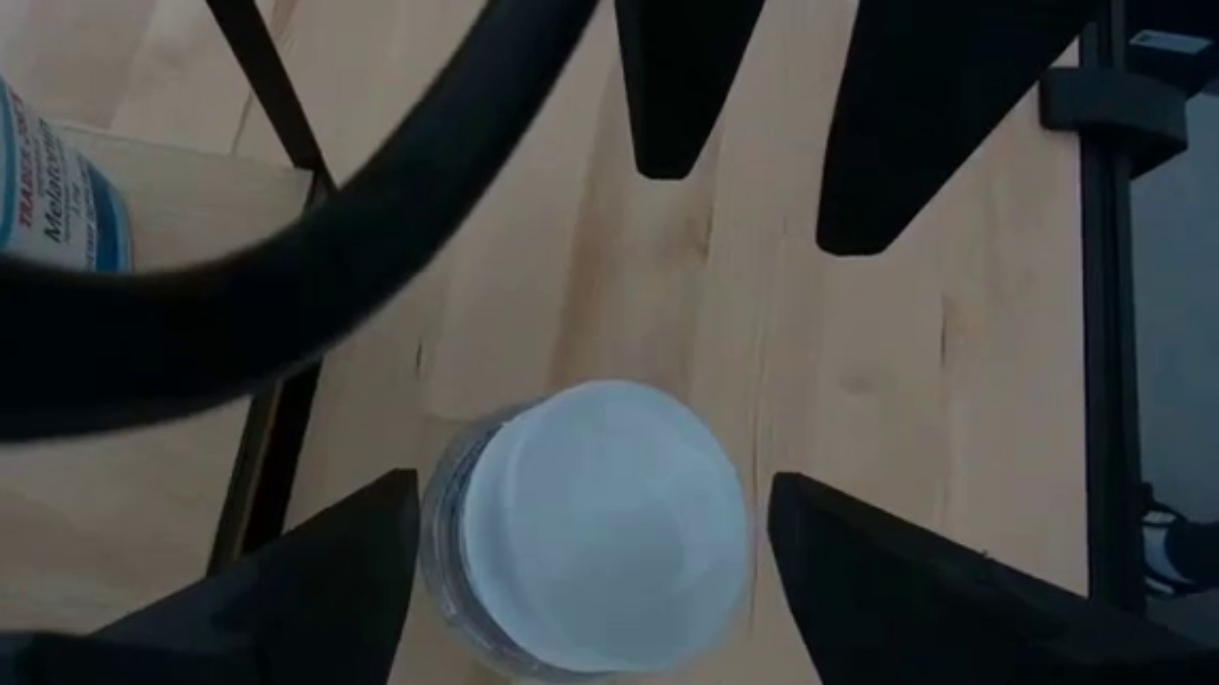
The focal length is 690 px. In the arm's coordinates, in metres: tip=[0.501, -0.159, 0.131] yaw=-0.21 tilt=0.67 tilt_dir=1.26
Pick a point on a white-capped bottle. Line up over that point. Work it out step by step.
White-capped bottle: at (590, 558)
Where the gripper would land: (600, 515)
Gap right in the picture ≈ -0.001 m
Gap up in the picture ≈ -0.007 m
Picture right, in the arm's axes = (cos(yaw), sin(yaw)) = (cos(-0.21), sin(-0.21)) = (0.978, -0.208)
Picture up, in the arm's axes = (-sin(yaw), cos(yaw)) = (0.208, 0.978)
Move = gap right × picture right + gap up × picture up = -0.001 × (0.978, -0.208) + (-0.007) × (0.208, 0.978) = (-0.002, -0.007) m
New position = tip + move = (0.501, -0.159) + (-0.002, -0.007) = (0.499, -0.166) m
Distance to move = √((-0.002)² + (-0.007)²) = 0.007 m
Lined up already (within 0.02 m)? 0.007 < 0.02, so yes
